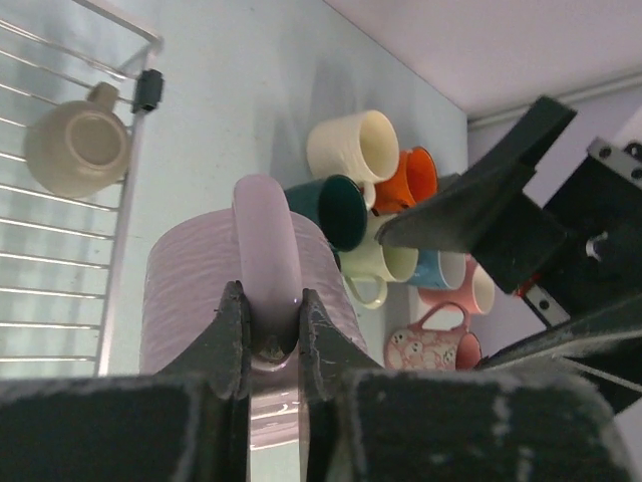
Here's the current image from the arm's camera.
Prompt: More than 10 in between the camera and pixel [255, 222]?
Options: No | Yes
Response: No

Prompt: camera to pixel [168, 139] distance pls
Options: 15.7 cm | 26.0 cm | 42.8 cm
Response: 42.8 cm

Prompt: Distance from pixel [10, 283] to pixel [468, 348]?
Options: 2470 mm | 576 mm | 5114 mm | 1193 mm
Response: 576 mm

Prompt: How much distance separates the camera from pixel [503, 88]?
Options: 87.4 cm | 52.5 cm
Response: 87.4 cm

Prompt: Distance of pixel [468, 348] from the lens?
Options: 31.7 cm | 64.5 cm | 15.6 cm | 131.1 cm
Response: 64.5 cm

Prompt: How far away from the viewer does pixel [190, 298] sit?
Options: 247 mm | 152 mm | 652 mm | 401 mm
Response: 152 mm

